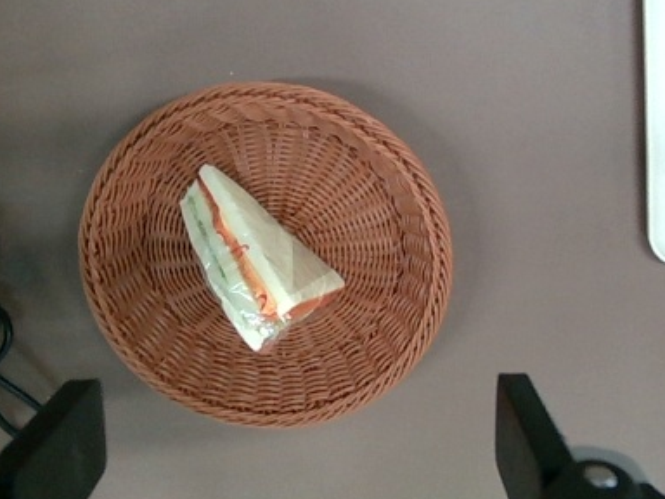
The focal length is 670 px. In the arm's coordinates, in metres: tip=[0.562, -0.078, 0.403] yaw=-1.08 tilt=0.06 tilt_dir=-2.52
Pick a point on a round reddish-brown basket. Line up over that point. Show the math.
Round reddish-brown basket: at (368, 186)
Going straight down, the gripper lands at: (364, 127)
Error right in the image ≈ 0.000 m
Error up in the image ≈ -0.057 m
Image right, in the arm's axes = (cos(yaw), sin(yaw)) = (cos(-1.08), sin(-1.08)) = (0.471, -0.882)
Image up, in the arm's axes = (-sin(yaw), cos(yaw)) = (0.882, 0.471)
Move = error right × image right + error up × image up = 0.000 × (0.471, -0.882) + (-0.057) × (0.882, 0.471) = (-0.050, -0.027) m
New position = tip + move = (0.562, -0.078) + (-0.050, -0.027) = (0.512, -0.105) m
Distance to move = √((-0.050)² + (-0.027)²) = 0.057 m
Lined up to begin with (within 0.02 m)? 0.057 ≥ 0.02, so no
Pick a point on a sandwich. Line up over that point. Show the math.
Sandwich: at (257, 259)
Going straight down, the gripper lands at: (364, 127)
Error right in the image ≈ -0.077 m
Error up in the image ≈ -0.086 m
Image right, in the arm's axes = (cos(yaw), sin(yaw)) = (cos(-1.08), sin(-1.08)) = (0.471, -0.882)
Image up, in the arm's axes = (-sin(yaw), cos(yaw)) = (0.882, 0.471)
Move = error right × image right + error up × image up = -0.077 × (0.471, -0.882) + (-0.086) × (0.882, 0.471) = (-0.112, 0.027) m
New position = tip + move = (0.562, -0.078) + (-0.112, 0.027) = (0.450, -0.051) m
Distance to move = √((-0.112)² + 0.027²) = 0.115 m
Lined up to begin with (within 0.02 m)? 0.115 ≥ 0.02, so no
